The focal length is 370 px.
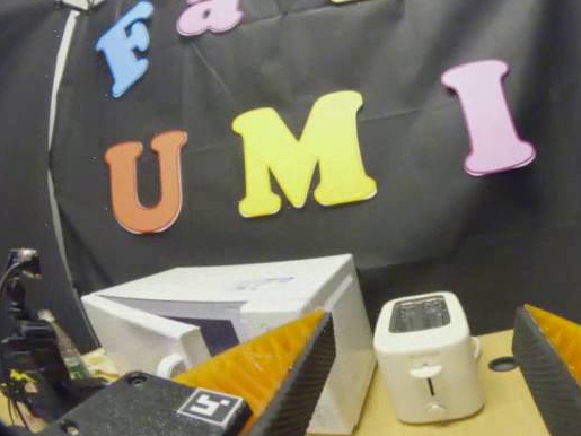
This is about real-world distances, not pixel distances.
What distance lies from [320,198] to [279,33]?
542 millimetres

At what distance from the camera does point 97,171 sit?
110.7 centimetres

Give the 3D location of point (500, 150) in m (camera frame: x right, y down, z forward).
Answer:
(0.455, -0.163, 0.685)

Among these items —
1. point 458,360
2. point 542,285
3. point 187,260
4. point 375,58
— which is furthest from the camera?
point 187,260

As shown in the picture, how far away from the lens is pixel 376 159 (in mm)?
816

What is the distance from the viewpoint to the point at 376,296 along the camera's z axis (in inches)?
32.10

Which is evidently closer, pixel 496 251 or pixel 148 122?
pixel 496 251

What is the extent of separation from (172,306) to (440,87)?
0.76 meters

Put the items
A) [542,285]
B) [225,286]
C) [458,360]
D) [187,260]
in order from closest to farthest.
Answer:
[458,360] < [225,286] < [542,285] < [187,260]

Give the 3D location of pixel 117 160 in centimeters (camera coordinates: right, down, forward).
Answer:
(-57.3, -17.8, 107.6)

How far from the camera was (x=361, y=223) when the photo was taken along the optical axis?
2.716 feet

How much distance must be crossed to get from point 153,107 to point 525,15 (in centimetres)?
109.3

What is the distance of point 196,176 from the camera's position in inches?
38.72

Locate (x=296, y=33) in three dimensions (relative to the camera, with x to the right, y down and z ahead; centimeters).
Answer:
(-1.7, -56.6, 89.1)

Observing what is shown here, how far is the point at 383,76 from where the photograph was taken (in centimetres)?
80.9

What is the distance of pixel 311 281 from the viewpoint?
518 millimetres

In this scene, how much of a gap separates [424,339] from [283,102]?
0.74 meters

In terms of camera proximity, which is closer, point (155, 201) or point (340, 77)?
point (340, 77)

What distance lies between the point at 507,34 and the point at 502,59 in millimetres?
84

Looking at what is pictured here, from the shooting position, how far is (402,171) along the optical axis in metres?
0.79

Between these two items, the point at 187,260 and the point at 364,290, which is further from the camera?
the point at 187,260

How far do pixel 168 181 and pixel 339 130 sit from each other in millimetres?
516

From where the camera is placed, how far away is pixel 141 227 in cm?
104.9
